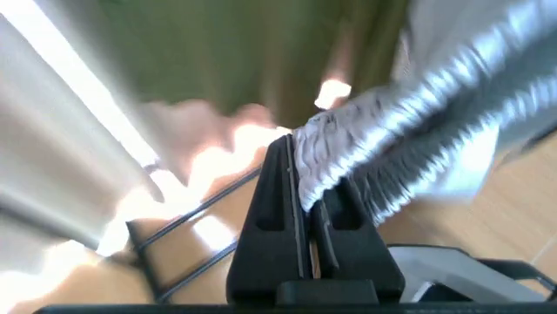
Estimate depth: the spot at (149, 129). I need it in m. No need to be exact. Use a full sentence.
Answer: The spot at (149, 129) lies at roughly 0.65 metres from the camera.
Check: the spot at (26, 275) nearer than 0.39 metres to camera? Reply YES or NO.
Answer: NO
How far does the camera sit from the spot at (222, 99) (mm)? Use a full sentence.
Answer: From the viewpoint of this photo, the spot at (222, 99) is 527 millimetres away.
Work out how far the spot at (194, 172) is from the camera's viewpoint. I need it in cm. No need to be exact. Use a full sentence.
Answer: Seen from the camera, the spot at (194, 172) lies at a depth of 89 centimetres.
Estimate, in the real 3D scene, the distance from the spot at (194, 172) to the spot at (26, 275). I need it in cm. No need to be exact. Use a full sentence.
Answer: Measured in 3D, the distance from the spot at (194, 172) to the spot at (26, 275) is 52 centimetres.
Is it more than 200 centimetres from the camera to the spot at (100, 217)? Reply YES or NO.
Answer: NO
